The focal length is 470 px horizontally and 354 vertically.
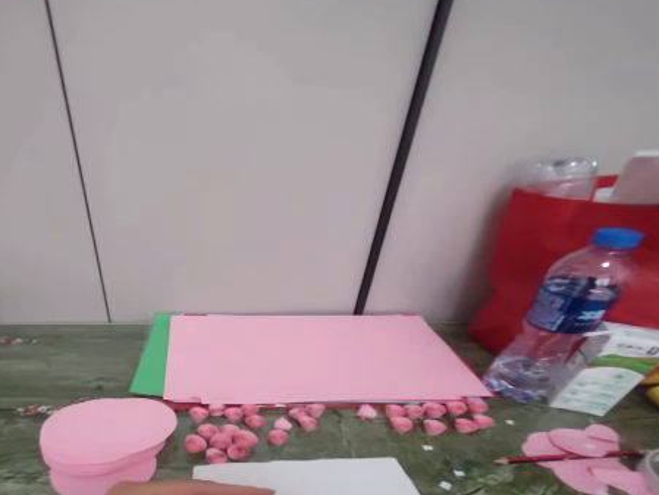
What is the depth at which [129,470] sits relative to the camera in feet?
1.030

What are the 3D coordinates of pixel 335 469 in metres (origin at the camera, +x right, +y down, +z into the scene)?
(0.011, 0.244, 0.359)

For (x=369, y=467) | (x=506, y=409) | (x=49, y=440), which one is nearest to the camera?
(x=49, y=440)

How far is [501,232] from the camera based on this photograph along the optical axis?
0.631 metres

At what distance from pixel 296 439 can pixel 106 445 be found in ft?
0.567

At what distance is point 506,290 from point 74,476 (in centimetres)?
54.6

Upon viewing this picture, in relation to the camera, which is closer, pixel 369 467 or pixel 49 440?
pixel 49 440

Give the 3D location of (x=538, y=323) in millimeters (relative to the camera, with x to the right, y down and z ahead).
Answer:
(186, 96, 471)

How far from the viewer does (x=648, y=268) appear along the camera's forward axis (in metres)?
0.534

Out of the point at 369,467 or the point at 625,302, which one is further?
the point at 625,302

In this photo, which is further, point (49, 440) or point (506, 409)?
point (506, 409)

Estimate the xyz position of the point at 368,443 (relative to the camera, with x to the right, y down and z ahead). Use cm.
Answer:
(4.1, 23.4, 40.4)

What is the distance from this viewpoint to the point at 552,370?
1.714 feet

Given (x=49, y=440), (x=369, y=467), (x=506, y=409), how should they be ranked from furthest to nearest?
1. (x=506, y=409)
2. (x=369, y=467)
3. (x=49, y=440)

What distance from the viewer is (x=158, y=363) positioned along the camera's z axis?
472mm

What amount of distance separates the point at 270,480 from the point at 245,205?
39.4cm

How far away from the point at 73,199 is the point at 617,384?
606 mm

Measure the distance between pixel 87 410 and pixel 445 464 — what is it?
1.071ft

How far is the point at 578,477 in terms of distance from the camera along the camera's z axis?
15.74 inches

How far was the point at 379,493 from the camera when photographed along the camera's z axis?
13.30 inches

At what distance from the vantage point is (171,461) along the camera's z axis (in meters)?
0.342

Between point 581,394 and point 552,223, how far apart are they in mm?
233

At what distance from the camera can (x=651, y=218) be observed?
0.523 m
